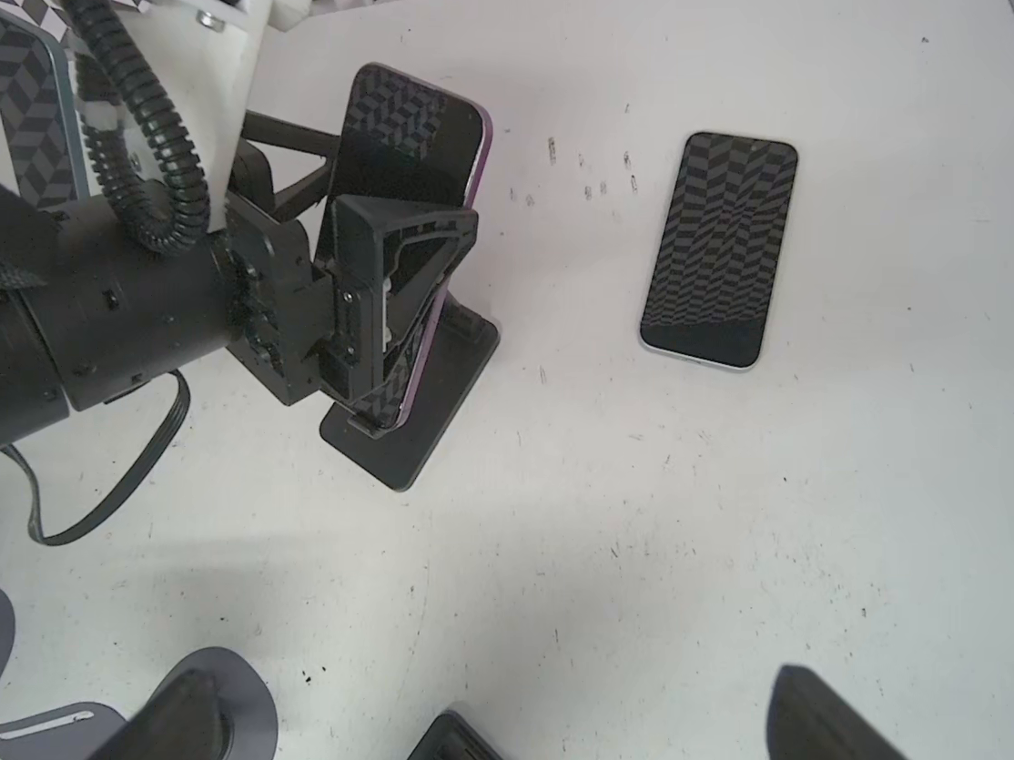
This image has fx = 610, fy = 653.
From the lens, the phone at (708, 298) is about 0.38 m away.
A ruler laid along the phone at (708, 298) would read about 0.15 m.
